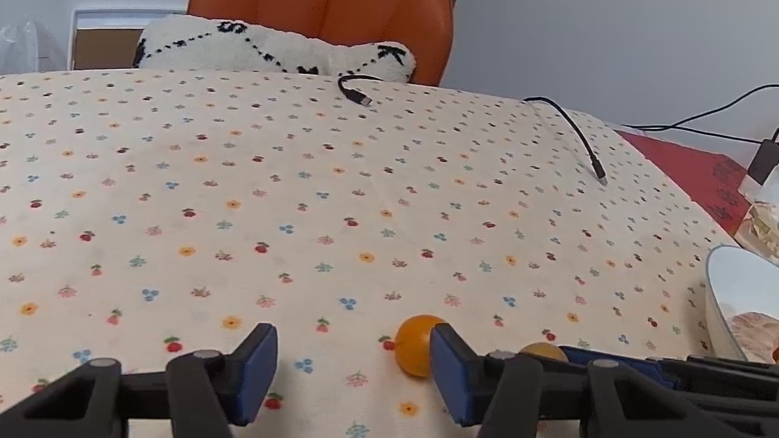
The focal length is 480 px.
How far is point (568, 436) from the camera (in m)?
0.172
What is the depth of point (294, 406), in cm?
16.3
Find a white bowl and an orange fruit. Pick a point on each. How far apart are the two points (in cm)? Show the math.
White bowl: pixel (742, 283), depth ~ 26.7 cm
Orange fruit: pixel (412, 335), depth ~ 18.1 cm
Gap across the image ~ 26.7 cm
Depth gap = 26.7 - 18.1 = 8.6 cm
Straight-line distance = sqrt(gap across the image**2 + depth gap**2) = sqrt(26.7**2 + 8.6**2) = 28.1 cm
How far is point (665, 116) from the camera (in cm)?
90.5
